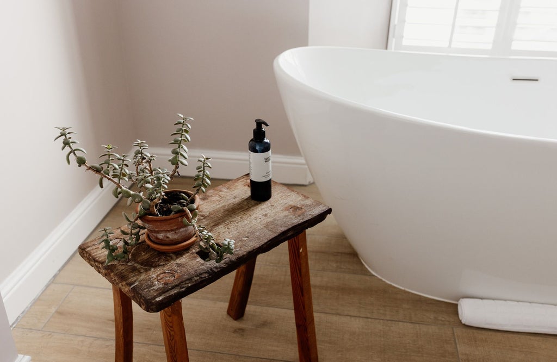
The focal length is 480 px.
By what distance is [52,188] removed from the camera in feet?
5.27

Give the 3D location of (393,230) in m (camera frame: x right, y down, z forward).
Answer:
(0.34, 0.14, 1.39)

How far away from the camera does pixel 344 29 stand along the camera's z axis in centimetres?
214

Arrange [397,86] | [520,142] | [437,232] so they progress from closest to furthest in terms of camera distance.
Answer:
1. [520,142]
2. [437,232]
3. [397,86]

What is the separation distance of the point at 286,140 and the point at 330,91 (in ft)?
1.22

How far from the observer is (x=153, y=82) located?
211 cm

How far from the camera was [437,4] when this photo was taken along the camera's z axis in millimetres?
2133

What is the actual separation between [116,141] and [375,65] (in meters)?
1.13

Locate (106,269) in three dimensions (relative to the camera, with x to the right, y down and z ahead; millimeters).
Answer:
(-330, 170, 916)

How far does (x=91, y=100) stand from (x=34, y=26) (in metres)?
0.40

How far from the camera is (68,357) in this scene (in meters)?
1.29

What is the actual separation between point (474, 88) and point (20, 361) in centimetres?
180

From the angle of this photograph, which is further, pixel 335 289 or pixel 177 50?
pixel 177 50

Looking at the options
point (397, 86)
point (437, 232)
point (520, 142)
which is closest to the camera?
point (520, 142)

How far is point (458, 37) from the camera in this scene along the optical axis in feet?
7.07

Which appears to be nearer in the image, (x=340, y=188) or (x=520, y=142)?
(x=520, y=142)

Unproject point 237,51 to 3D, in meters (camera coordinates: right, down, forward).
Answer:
(-0.17, -0.54, 2.00)

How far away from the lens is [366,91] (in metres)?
1.93

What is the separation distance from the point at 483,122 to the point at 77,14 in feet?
5.34

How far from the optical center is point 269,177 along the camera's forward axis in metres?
1.12

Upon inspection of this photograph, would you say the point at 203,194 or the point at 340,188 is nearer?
the point at 203,194

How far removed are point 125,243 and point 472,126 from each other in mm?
1584

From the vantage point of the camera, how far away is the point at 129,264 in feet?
3.02
